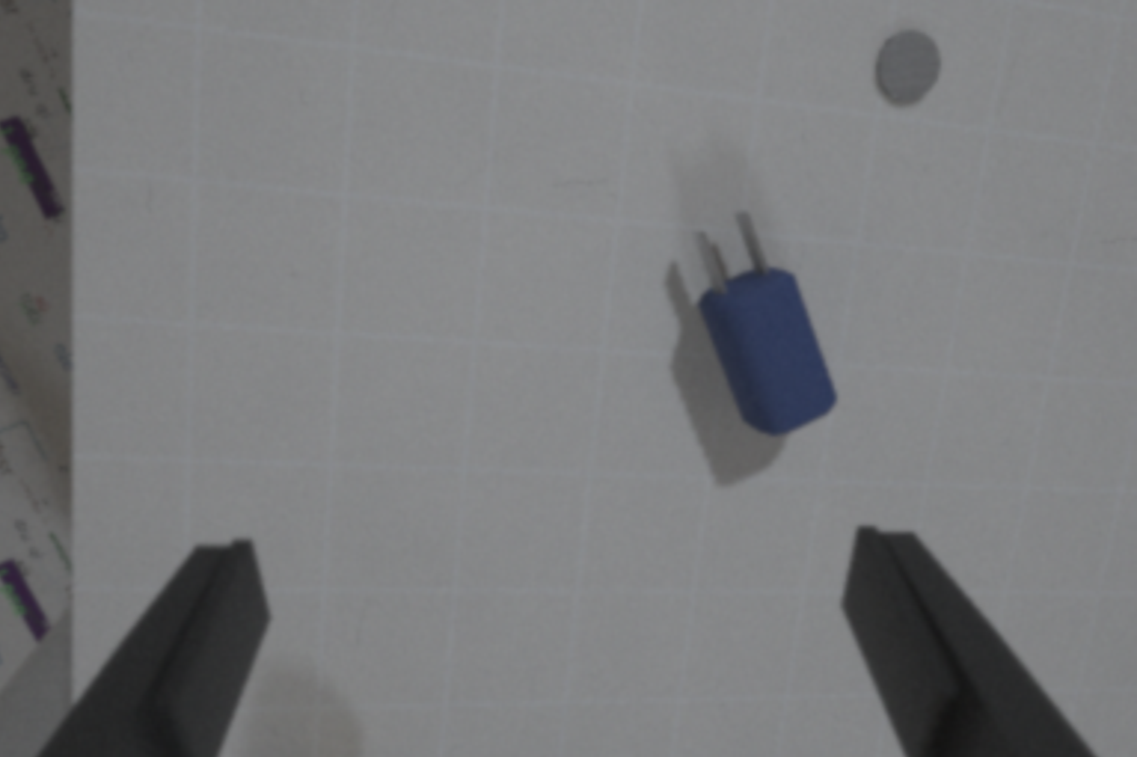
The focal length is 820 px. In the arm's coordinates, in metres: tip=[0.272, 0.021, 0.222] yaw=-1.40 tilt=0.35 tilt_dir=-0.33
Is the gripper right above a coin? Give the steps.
Coin: at (906, 66)
Where the gripper would land: (470, 359)
Error right in the picture: about 0.125 m
Error up in the picture: about 0.077 m
Picture right, in the arm's axes = (cos(yaw), sin(yaw)) = (cos(-1.40), sin(-1.40)) = (0.170, -0.985)
Picture up, in the arm's axes = (-sin(yaw), cos(yaw)) = (0.985, 0.170)
Move = error right * picture right + error up * picture up = 0.125 * (0.170, -0.985) + 0.077 * (0.985, 0.170) = (0.097, -0.110) m
New position = tip + move = (0.272, 0.021) + (0.097, -0.110) = (0.369, -0.089) m
Distance to move = sqrt(0.097^2 + (-0.110)^2) = 0.147 m
Lined up (within 0.02 m)? 0.147 >= 0.02, so no
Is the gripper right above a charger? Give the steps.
Charger: at (764, 339)
Where the gripper would land: (470, 359)
Error right in the picture: about 0.074 m
Error up in the picture: about 0.006 m
Picture right, in the arm's axes = (cos(yaw), sin(yaw)) = (cos(-1.40), sin(-1.40)) = (0.170, -0.985)
Picture up, in the arm's axes = (-sin(yaw), cos(yaw)) = (0.985, 0.170)
Move = error right * picture right + error up * picture up = 0.074 * (0.170, -0.985) + 0.006 * (0.985, 0.170) = (0.018, -0.072) m
New position = tip + move = (0.272, 0.021) + (0.018, -0.072) = (0.290, -0.051) m
Distance to move = sqrt(0.018^2 + (-0.072)^2) = 0.074 m
Lined up (within 0.02 m)? 0.074 >= 0.02, so no
